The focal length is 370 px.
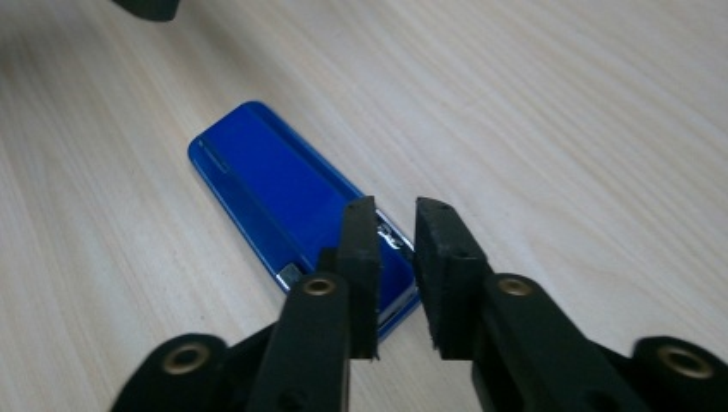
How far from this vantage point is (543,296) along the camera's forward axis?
0.069m

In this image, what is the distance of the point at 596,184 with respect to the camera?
18.9 cm

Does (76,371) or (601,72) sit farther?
(601,72)

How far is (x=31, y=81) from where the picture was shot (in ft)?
0.705

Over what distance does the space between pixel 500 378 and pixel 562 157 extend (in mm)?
161

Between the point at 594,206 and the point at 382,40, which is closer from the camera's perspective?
the point at 594,206

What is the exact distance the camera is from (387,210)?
18.6 cm

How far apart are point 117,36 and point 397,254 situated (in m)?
0.216

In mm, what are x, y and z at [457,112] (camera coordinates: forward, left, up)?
(204, -52, 52)

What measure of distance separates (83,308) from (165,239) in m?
0.047

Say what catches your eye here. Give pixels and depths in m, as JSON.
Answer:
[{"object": "stapler", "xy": [284, 201], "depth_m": 0.174}]

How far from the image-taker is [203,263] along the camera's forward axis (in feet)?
0.582

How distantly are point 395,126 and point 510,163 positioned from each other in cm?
6.3

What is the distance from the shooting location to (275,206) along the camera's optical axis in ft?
0.567

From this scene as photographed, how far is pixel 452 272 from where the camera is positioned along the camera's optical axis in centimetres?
7.7

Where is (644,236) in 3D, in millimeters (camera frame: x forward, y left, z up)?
(180, -137, -14)

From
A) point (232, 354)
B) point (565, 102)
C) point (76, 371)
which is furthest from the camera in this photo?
point (565, 102)

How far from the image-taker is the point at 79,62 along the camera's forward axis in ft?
0.718
